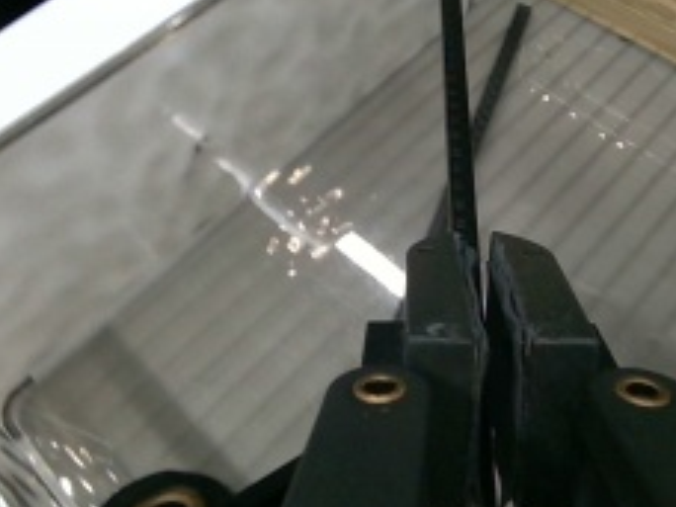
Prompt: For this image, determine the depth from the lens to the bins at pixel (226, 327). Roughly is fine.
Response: 8 in

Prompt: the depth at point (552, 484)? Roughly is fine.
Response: 3 in

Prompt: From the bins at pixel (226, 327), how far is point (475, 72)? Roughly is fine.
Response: 5 in

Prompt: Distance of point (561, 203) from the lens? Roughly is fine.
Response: 8 in

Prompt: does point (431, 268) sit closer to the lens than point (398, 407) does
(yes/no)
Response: no

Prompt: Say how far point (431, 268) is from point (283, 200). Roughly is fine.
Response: 5 in

